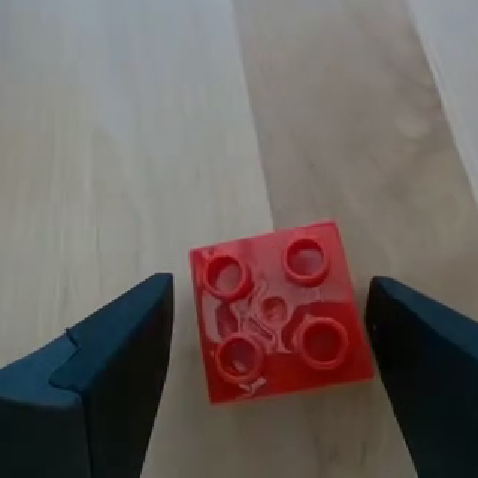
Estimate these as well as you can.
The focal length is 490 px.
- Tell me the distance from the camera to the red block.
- about 94 millimeters
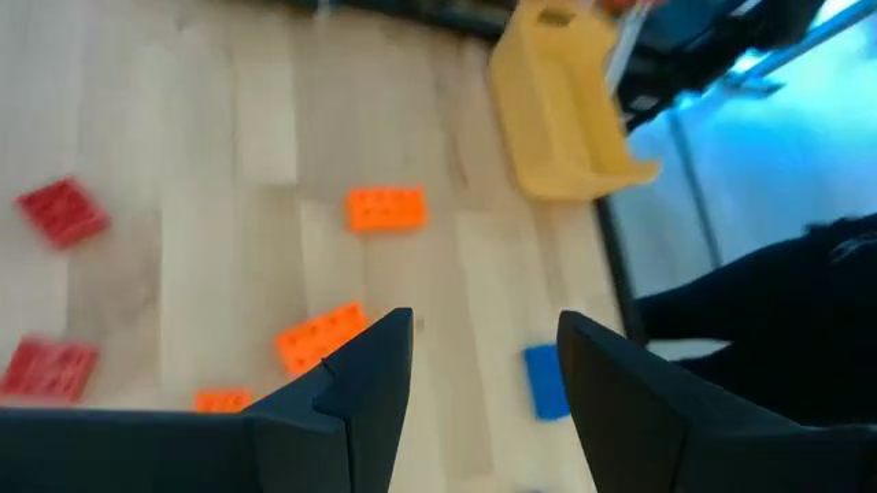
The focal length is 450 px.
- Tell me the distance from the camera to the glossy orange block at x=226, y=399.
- about 275 millimeters
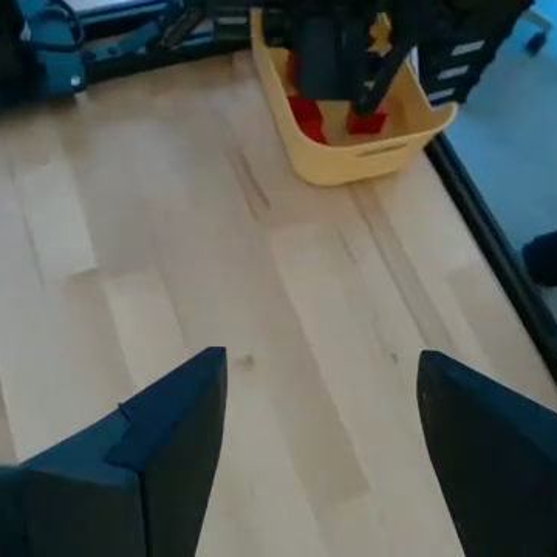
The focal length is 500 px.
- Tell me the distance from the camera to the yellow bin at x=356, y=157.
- about 421 millimeters
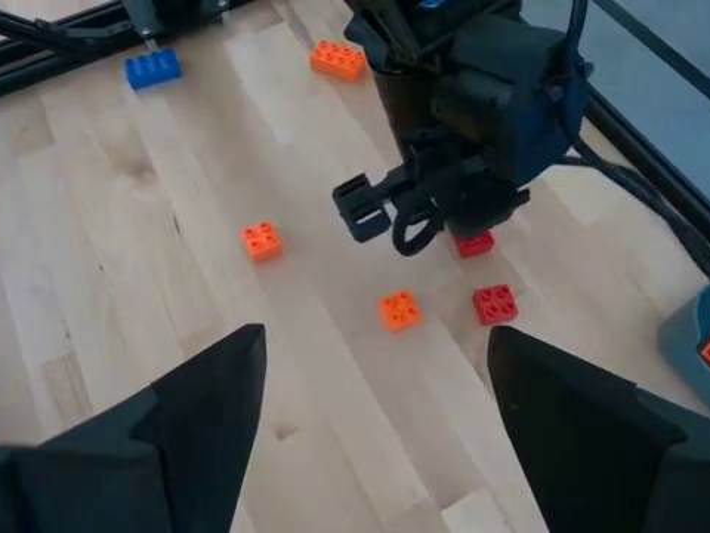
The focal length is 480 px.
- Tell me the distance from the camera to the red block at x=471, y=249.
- about 486 millimeters
